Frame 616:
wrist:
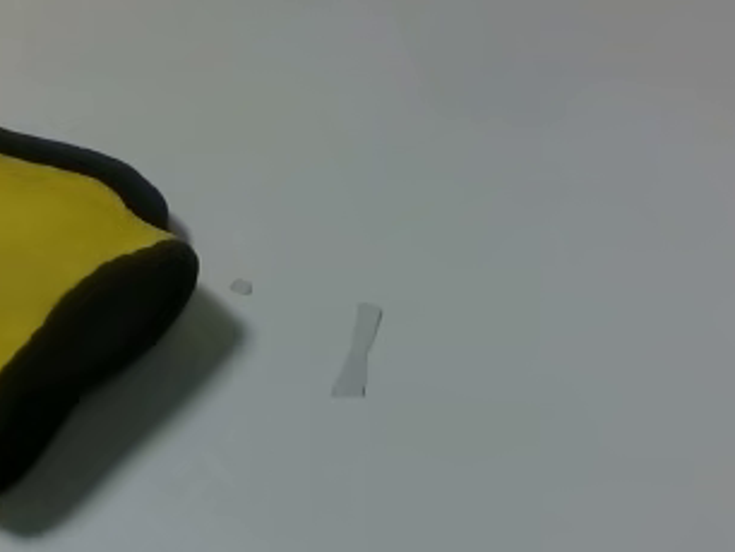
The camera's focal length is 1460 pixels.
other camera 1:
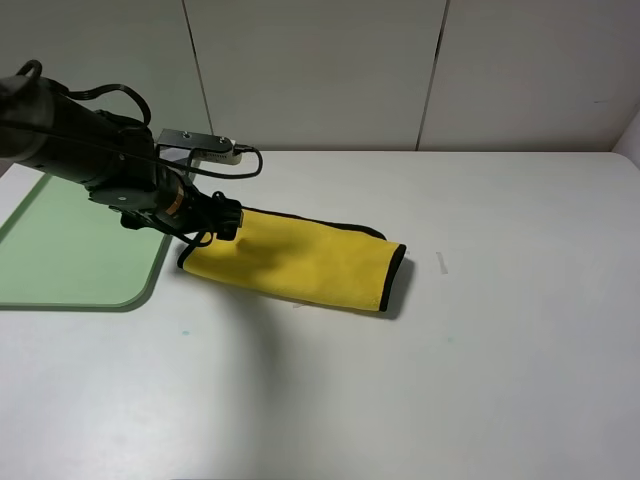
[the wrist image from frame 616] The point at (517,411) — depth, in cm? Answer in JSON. {"answer_cm": 43.1}
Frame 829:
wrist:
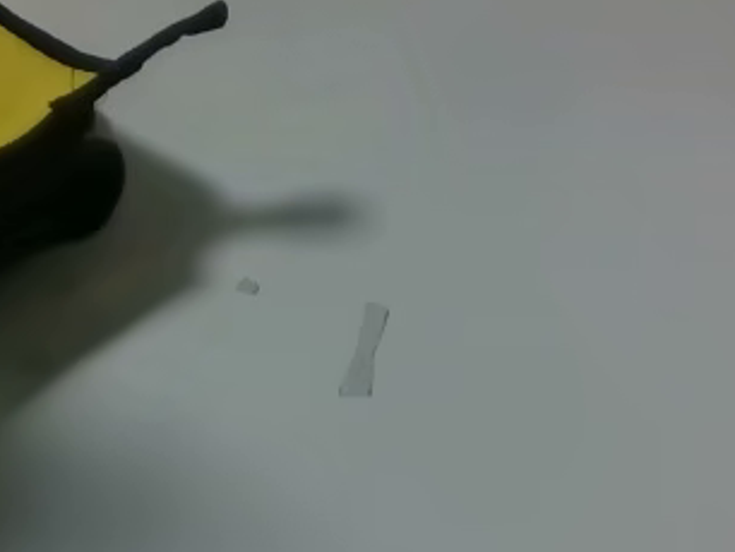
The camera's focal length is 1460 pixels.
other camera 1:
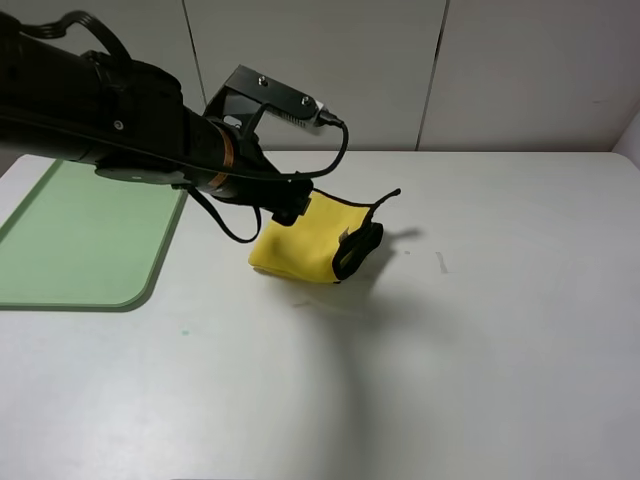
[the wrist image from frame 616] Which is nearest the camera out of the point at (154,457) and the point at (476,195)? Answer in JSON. {"answer": "point at (154,457)"}
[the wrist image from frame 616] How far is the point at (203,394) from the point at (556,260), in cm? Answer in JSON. {"answer_cm": 12.1}
